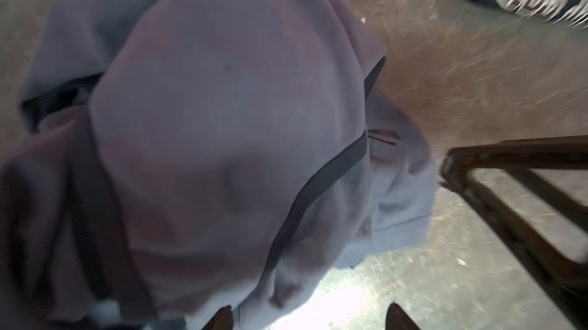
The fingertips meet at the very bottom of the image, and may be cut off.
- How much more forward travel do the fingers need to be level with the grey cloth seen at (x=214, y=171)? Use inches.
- 1.7 in
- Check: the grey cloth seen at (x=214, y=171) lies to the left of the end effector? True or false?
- True
